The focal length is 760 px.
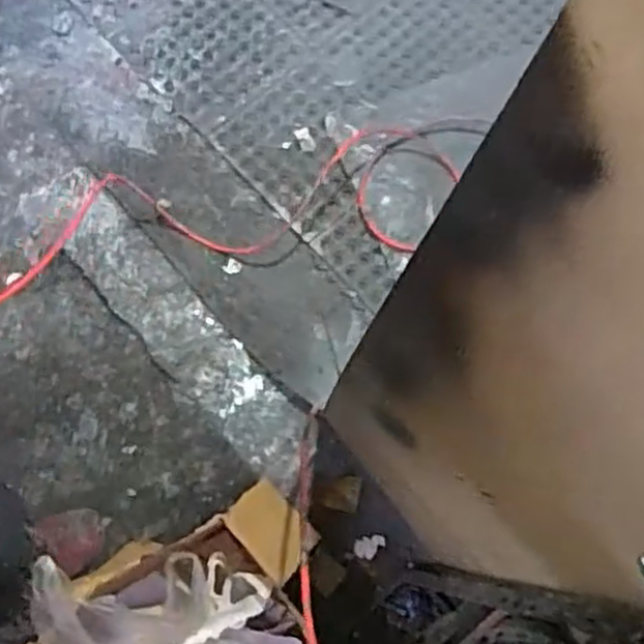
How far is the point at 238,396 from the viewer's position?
1430mm

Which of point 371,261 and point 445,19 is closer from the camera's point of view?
point 371,261

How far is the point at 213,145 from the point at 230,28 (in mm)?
288

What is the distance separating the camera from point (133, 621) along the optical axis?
110.5 centimetres

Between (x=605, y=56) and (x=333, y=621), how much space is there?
3.779 feet

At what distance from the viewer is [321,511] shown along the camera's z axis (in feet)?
4.606

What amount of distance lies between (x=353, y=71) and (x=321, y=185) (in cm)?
29.0

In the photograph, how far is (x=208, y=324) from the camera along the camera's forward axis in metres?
1.465

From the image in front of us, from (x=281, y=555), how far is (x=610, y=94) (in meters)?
0.922

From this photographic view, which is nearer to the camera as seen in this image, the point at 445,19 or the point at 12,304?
the point at 12,304

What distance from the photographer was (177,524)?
1.347 meters

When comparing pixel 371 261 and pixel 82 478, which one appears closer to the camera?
pixel 82 478

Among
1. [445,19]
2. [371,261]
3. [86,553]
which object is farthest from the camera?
[445,19]

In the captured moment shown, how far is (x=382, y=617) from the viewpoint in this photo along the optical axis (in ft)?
4.307

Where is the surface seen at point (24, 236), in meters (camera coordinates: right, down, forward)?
(-0.614, -0.172, 1.476)

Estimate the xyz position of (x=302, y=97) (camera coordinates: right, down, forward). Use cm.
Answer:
(-5.7, -46.6, 164.8)

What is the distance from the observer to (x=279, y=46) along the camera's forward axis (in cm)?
169.7

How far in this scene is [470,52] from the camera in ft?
5.706

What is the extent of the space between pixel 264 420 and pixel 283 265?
0.318m

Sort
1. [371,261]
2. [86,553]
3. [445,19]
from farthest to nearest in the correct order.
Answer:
[445,19]
[371,261]
[86,553]

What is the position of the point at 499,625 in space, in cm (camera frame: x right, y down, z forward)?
(19.2, 34.8, 88.4)

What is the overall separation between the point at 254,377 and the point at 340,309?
22.6cm

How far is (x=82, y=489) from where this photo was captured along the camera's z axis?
53.23 inches
